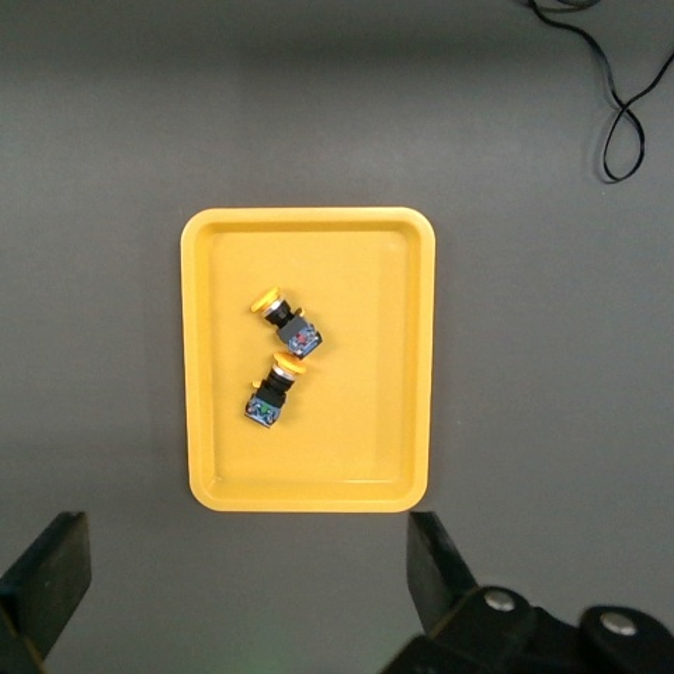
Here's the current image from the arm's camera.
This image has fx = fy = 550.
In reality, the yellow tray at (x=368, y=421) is 26.5 cm wide.
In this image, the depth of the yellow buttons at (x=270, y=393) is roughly 59.0 cm.
